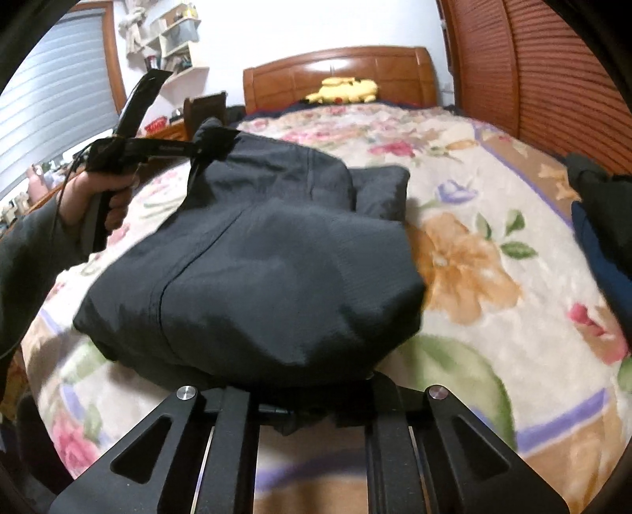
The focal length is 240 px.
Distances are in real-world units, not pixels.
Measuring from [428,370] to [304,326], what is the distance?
0.10 m

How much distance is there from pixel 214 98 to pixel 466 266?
5.437ft

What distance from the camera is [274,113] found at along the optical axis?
1444mm

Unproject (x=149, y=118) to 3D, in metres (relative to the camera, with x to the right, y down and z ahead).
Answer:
(-1.427, -1.291, 1.547)

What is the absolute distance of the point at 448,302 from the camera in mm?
170

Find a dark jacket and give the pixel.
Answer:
(252,276)

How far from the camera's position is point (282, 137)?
933 mm

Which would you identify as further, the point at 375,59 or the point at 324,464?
the point at 375,59

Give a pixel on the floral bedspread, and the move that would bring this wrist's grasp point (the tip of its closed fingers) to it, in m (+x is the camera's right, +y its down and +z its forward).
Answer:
(466, 253), offset (0.159, -0.046, 0.081)

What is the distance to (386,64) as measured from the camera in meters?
1.22

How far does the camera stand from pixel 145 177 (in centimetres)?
134.5

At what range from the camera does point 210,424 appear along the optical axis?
0.226 feet

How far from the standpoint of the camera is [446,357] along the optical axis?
13.1cm

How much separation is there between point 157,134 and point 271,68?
0.99 meters

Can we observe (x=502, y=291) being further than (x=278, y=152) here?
No

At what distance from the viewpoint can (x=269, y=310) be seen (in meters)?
0.08

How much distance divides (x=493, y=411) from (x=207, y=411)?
149mm

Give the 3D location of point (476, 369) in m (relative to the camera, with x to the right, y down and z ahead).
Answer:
(0.108, 0.069, 0.118)
